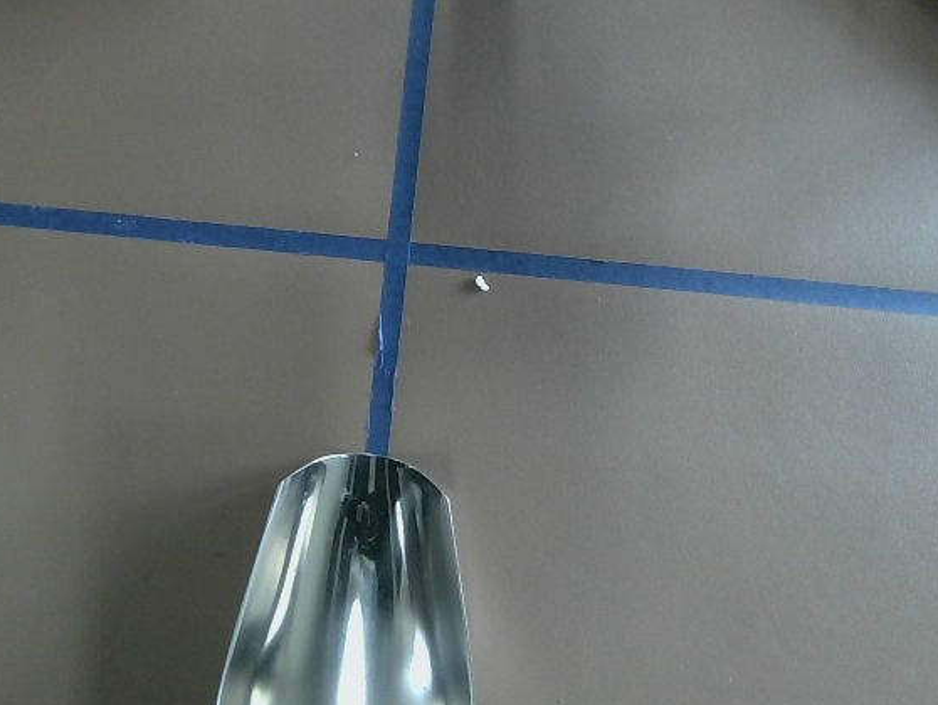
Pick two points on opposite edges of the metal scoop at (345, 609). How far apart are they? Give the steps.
Physical size ~ 9.0 cm
Edge pixels: (241, 609), (463, 609)
Size in pixels = 463 - 241 = 222 px
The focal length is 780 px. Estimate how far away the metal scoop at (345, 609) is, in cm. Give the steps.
Depth = focal length * physical size / size in pixels = 780 * 9.0 / 222 = 31.6 cm
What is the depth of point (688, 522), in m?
0.34
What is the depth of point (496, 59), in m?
0.35
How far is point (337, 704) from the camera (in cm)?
30.7
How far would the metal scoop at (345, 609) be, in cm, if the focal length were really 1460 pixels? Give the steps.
Depth = focal length * physical size / size in pixels = 1460 * 9.0 / 222 = 59.2 cm
